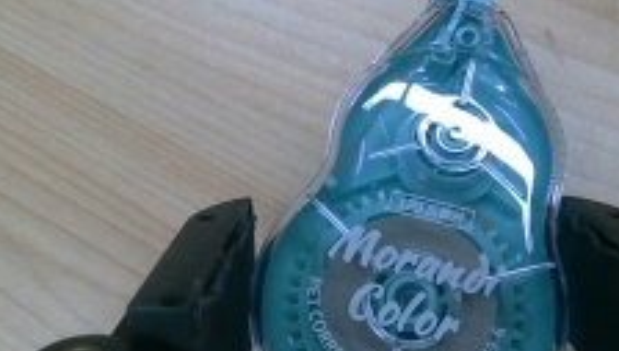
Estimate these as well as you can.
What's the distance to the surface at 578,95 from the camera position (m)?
0.139 m.
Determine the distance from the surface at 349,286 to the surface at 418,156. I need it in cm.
2.1 cm.
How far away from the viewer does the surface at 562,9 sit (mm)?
146 mm.
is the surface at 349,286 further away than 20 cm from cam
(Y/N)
N.
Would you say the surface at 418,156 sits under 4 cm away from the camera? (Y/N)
N.
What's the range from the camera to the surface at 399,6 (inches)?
5.9 in.
